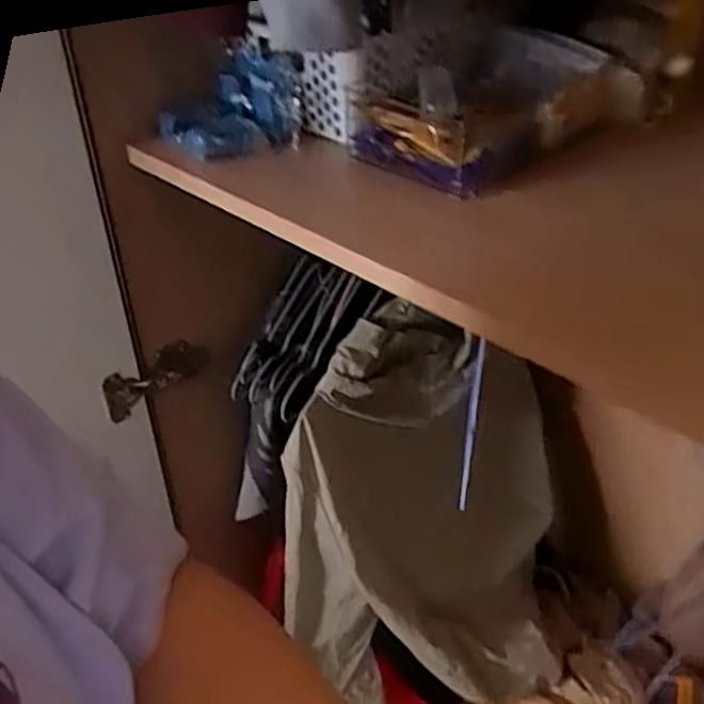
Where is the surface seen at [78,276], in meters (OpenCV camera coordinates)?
(-0.277, -0.076, 0.732)

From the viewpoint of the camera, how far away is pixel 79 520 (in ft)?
0.939

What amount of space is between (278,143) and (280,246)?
0.192 meters

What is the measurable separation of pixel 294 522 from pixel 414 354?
0.787ft

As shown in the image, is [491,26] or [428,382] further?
[428,382]

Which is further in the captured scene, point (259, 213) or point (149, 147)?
point (149, 147)

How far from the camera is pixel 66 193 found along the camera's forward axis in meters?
0.685

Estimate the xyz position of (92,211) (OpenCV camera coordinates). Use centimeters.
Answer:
(-24.8, -13.4, 69.1)

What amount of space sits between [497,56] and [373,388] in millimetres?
375

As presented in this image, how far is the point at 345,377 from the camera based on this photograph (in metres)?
0.804

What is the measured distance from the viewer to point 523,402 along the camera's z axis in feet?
3.285

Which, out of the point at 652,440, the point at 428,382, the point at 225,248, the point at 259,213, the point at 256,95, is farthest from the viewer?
the point at 652,440

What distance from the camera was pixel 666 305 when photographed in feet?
2.286

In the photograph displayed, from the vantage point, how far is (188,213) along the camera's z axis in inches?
29.37

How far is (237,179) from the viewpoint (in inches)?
23.44

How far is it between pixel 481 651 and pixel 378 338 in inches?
17.63

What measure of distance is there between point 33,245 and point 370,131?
362mm

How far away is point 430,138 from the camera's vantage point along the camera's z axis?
1.853 ft

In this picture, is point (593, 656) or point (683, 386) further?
point (593, 656)

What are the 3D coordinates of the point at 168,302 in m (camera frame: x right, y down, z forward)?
(-0.203, -0.055, 0.796)

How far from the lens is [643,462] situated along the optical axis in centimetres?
105.0

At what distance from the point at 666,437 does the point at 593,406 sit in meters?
0.103

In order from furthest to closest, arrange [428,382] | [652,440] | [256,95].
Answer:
[652,440]
[428,382]
[256,95]
